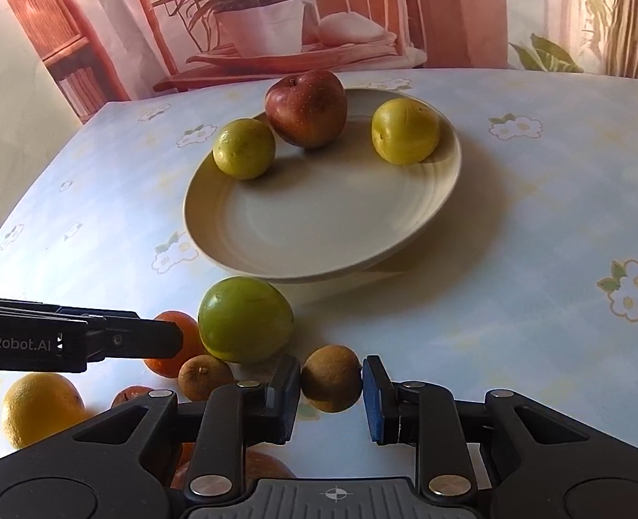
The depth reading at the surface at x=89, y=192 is 40 cm.
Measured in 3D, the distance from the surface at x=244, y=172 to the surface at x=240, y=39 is 36 cm.
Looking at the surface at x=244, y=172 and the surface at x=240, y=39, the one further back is the surface at x=240, y=39.
